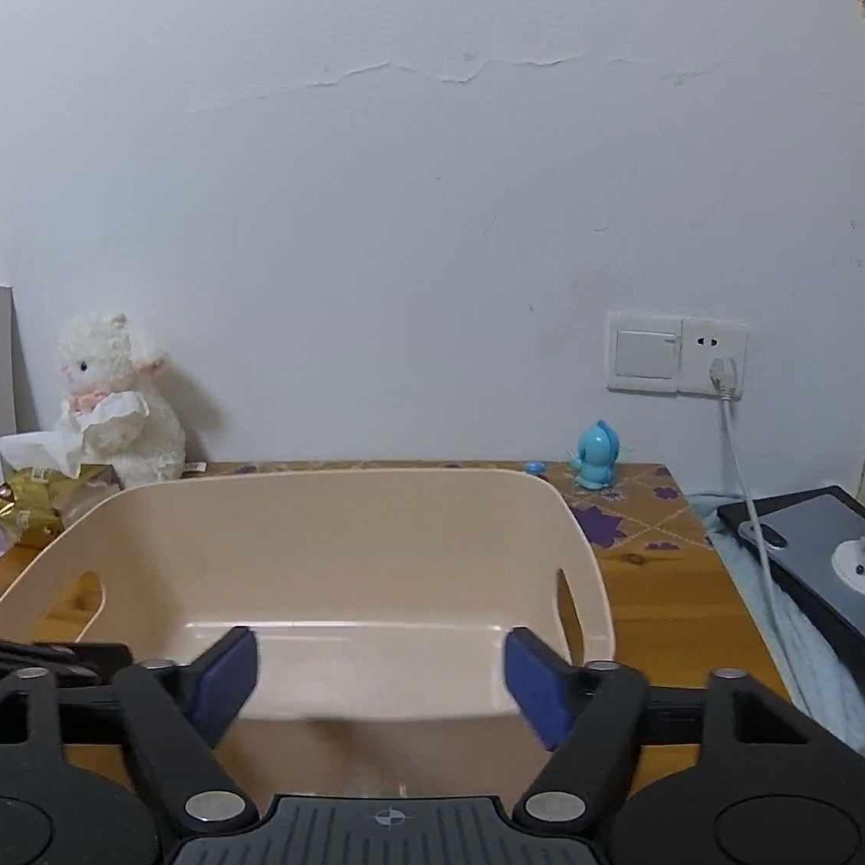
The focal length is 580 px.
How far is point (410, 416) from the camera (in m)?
0.676
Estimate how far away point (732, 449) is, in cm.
62.0
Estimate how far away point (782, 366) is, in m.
0.566
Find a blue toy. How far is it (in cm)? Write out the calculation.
Pixel: (596, 456)
Endpoints: (588, 489), (601, 420)
Apparent size = √((601 − 588)² + (489 − 420)²) = 70 px
True size ≈ 7.4 cm
Distance = focal length × true size ÷ apparent size = 580 × 7.4 ÷ 70 = 61.3 cm
